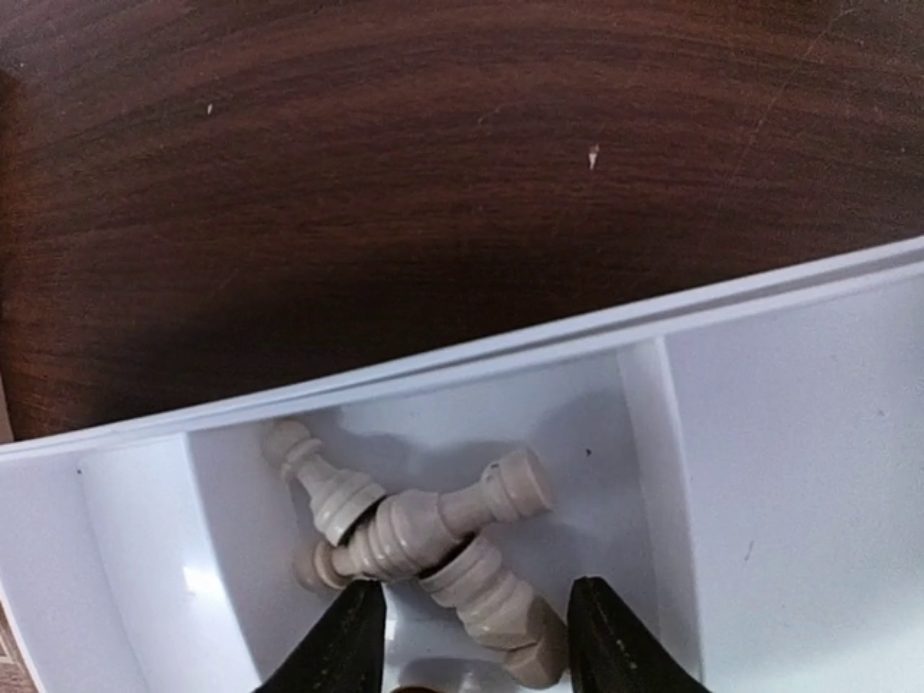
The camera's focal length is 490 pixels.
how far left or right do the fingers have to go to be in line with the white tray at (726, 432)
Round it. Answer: 2 in right
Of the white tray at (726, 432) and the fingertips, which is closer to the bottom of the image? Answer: the fingertips
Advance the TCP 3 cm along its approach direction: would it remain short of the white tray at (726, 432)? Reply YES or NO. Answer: NO
